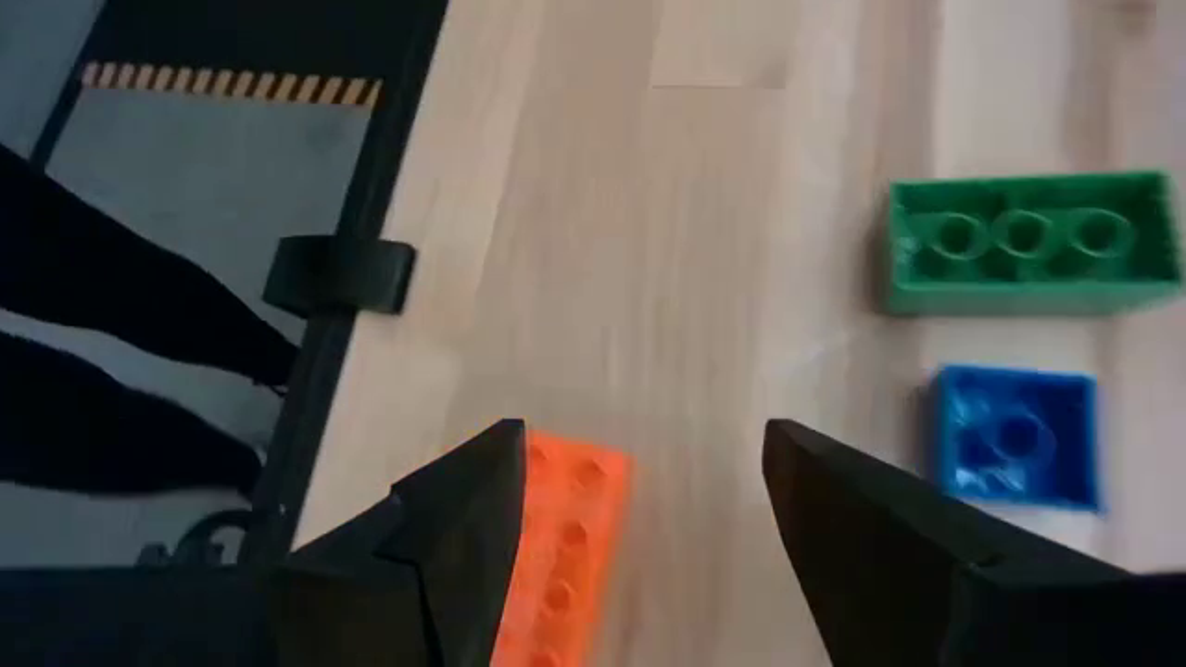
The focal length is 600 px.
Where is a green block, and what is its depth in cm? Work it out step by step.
Pixel: (1031, 243)
Edge pixels: (1029, 176), (1035, 313)
Span in the image = √((1035 - 1029)² + (313 - 176)²) = 137 px
Physical span ≈ 3.7 cm
Depth = focal length · physical span / span in the image = 600 · 3.7 / 137 = 16.2 cm
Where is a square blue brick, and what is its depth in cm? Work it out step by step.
Pixel: (1014, 428)
Edge pixels: (1013, 501), (1022, 371)
Span in the image = √((1022 - 1013)² + (501 - 371)²) = 130 px
Physical span ≈ 3.2 cm
Depth = focal length · physical span / span in the image = 600 · 3.2 / 130 = 14.8 cm
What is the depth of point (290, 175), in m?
1.235
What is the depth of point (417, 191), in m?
0.229
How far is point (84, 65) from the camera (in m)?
1.513
